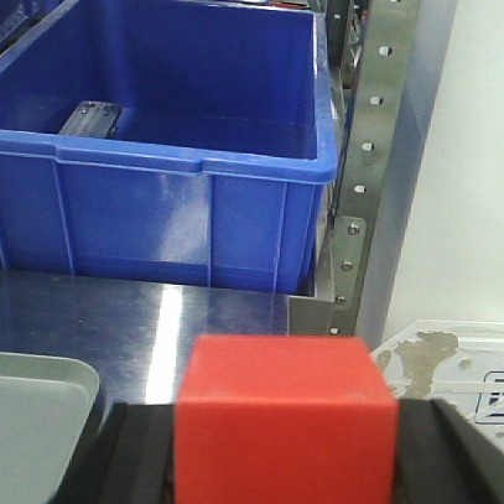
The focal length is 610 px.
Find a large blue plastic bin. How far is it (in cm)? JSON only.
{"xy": [201, 195], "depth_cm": 54.6}
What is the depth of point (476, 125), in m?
0.75
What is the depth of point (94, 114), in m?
0.81
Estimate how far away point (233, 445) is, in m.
0.09
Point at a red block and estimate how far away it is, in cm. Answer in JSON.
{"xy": [286, 421], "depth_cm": 8.5}
